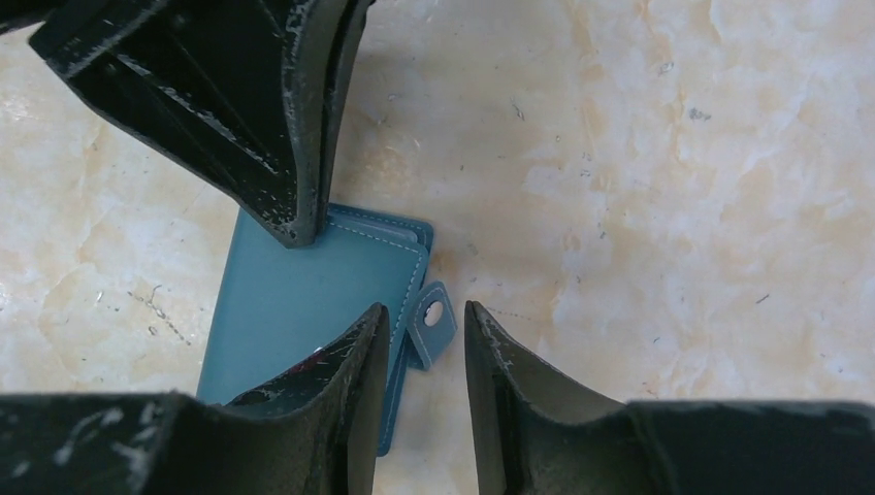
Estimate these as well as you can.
Q1. How far is the blue stitched leather case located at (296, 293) from the end effector fingertips, in cm?
A1. about 5.3 centimeters

